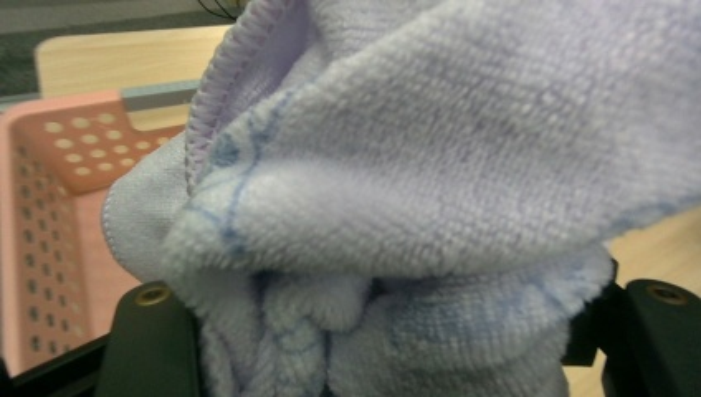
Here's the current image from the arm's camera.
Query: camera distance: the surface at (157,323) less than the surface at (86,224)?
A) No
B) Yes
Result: B) Yes
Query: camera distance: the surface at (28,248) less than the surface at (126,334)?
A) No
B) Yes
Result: A) No
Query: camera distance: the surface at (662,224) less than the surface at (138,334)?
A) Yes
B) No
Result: B) No
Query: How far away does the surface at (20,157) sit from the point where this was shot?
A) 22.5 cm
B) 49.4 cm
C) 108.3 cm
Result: A) 22.5 cm
